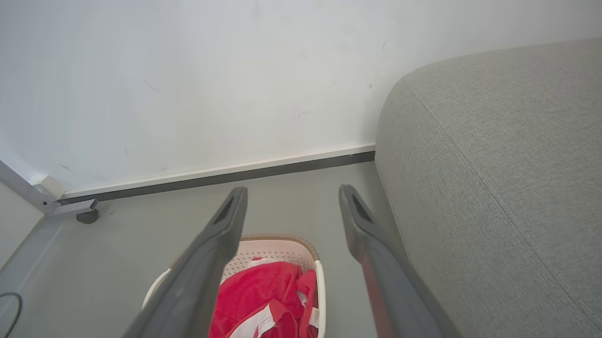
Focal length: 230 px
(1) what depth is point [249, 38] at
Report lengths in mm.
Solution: Roughly 520 mm
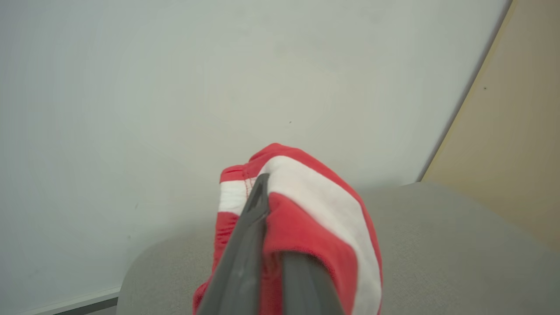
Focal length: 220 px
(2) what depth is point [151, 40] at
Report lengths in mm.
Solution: Roughly 366 mm
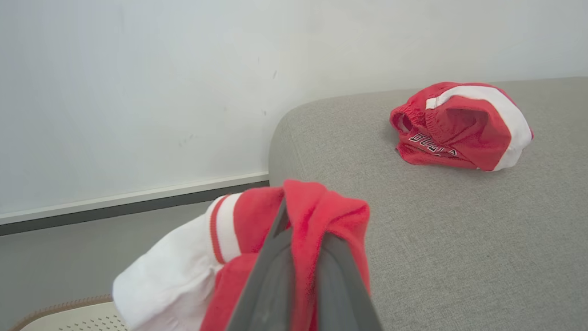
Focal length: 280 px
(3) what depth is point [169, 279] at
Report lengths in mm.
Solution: Roughly 132 mm
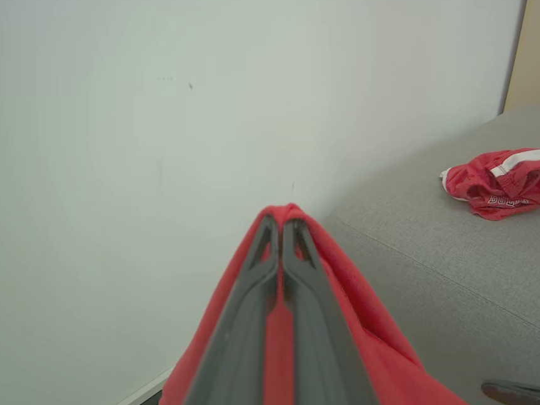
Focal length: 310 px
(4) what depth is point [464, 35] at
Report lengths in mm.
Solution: Roughly 939 mm
